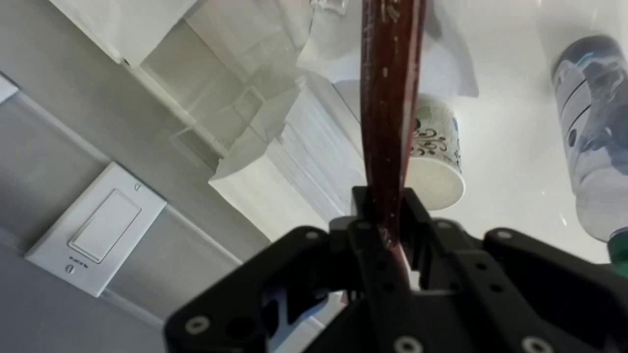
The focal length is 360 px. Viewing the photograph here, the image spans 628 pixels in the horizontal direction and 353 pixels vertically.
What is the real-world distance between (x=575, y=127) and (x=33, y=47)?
1.598 ft

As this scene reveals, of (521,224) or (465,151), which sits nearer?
(465,151)

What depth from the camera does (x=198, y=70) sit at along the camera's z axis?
0.453m

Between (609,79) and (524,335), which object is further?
(609,79)

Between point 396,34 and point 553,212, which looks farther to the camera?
point 553,212

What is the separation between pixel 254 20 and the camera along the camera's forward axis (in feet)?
1.408

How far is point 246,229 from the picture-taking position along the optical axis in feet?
1.548

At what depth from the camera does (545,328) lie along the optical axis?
73 mm

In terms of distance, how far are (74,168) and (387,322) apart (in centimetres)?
36.5

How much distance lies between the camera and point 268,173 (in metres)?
0.359

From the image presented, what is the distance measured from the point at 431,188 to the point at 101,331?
352mm

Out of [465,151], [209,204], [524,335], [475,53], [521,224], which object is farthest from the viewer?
[521,224]

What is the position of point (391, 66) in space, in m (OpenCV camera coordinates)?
(0.027, -0.040, 0.129)

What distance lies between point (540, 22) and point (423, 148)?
0.156m

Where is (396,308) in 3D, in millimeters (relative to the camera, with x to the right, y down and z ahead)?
(17, 29, 79)

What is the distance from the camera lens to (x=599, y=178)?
25.5cm

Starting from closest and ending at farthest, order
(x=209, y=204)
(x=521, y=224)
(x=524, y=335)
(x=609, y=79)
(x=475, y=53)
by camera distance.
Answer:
(x=524, y=335) < (x=609, y=79) < (x=475, y=53) < (x=209, y=204) < (x=521, y=224)

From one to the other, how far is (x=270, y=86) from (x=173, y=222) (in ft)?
0.723

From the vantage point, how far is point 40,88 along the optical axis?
33.6 centimetres

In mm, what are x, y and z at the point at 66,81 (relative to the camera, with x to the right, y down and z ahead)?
(-245, -94, 353)

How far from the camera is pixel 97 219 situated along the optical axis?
343mm

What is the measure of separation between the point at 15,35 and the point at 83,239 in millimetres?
198

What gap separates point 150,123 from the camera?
407mm
